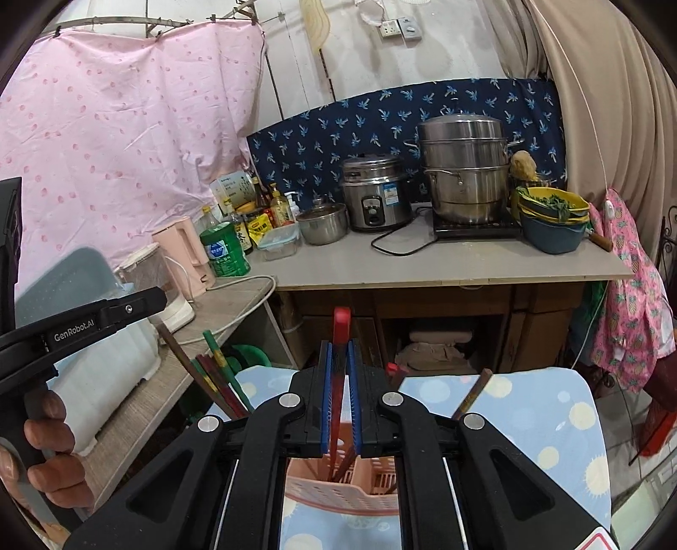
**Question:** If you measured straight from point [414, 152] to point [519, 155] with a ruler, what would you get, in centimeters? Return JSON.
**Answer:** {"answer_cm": 43.4}

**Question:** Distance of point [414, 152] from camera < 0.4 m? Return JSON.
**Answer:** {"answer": false}

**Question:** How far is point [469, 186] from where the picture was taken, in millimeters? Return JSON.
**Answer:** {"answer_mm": 634}

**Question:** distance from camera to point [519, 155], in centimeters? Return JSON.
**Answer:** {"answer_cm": 63.2}

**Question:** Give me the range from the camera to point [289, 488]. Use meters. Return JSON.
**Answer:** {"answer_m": 0.220}

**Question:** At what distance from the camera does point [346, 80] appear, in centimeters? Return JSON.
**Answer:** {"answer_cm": 92.3}

